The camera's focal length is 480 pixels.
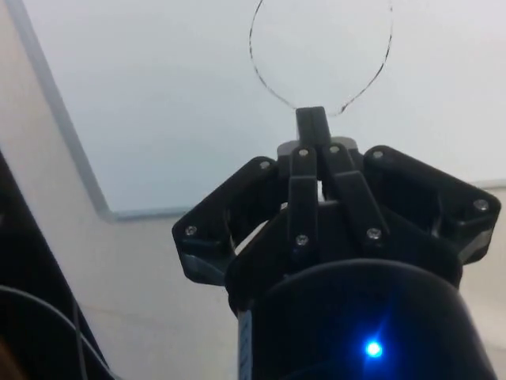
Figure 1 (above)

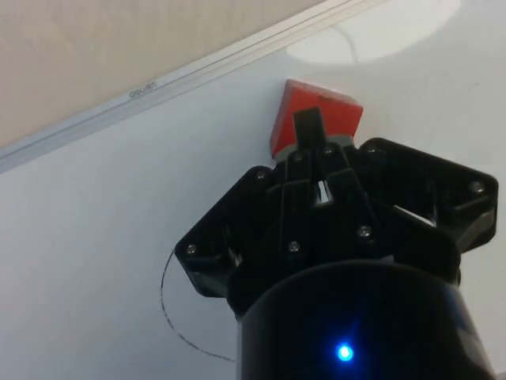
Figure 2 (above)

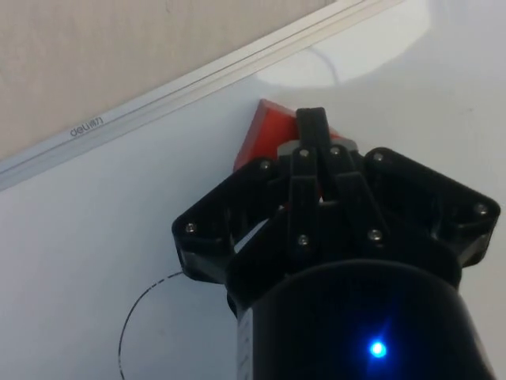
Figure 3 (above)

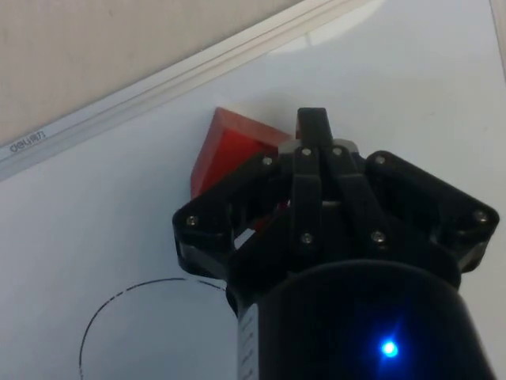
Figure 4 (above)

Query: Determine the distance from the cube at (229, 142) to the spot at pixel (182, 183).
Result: 6.0 centimeters.
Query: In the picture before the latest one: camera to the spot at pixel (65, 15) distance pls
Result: 27.9 centimeters.
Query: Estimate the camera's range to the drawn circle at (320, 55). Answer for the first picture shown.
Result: 47.4 centimeters.
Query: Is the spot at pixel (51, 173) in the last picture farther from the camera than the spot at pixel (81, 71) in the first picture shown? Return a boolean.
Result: False
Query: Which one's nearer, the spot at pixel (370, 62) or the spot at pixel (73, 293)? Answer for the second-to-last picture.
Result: The spot at pixel (370, 62).
